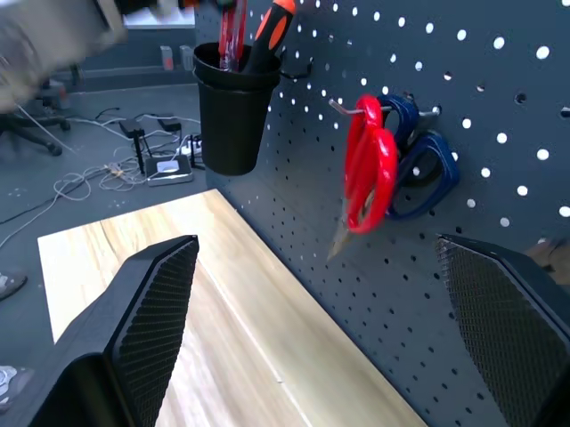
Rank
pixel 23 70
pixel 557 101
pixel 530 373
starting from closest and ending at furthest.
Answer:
pixel 530 373 → pixel 557 101 → pixel 23 70

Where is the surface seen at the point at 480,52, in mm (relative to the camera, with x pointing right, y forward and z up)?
(113, 199, 92)

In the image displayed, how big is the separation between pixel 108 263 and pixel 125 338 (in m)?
0.488

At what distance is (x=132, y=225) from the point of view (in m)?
0.567

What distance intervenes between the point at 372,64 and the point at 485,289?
230 mm

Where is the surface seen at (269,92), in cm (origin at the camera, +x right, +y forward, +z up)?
(-1.2, 33.0, 11.2)

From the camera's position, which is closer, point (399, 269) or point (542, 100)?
point (542, 100)

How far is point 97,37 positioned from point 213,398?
13.01 inches

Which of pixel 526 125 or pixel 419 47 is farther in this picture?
pixel 419 47

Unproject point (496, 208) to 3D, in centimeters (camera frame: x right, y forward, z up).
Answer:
(13.3, 21.7, 0.3)

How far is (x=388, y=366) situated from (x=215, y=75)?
13.38 inches

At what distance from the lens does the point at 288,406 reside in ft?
1.145

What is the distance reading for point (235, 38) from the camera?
324 mm

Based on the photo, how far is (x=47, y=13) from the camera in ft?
0.669

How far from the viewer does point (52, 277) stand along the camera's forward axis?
46.6cm

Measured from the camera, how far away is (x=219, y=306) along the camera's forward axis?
44.6 cm

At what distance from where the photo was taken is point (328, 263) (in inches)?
16.32

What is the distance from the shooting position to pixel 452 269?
0.097 m

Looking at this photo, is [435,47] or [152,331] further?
[435,47]

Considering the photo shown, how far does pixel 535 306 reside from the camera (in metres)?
0.065

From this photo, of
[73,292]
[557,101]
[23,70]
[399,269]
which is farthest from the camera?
[73,292]

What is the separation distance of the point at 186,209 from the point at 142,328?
0.565 metres

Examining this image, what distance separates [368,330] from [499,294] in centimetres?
33.4
